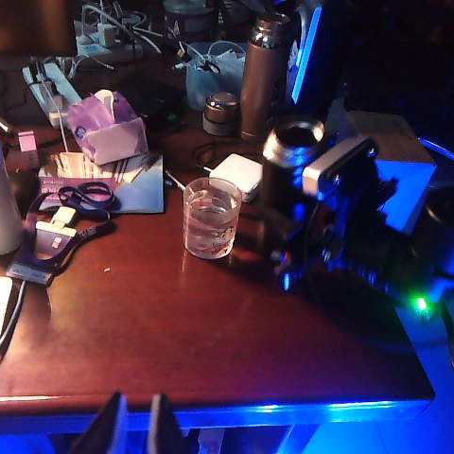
fingertips to the thermos at pixel (287, 184) along approach axis (centimetres) = 32.8
the thermos at pixel (287, 184) left/right of gripper = right
